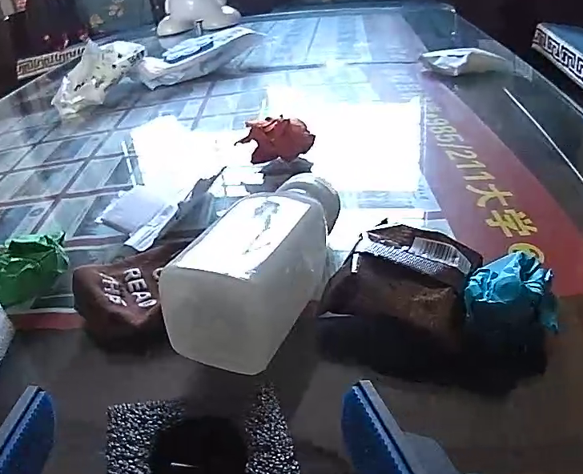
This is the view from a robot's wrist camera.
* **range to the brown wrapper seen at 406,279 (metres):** 0.230
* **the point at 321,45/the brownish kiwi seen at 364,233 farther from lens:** Not found
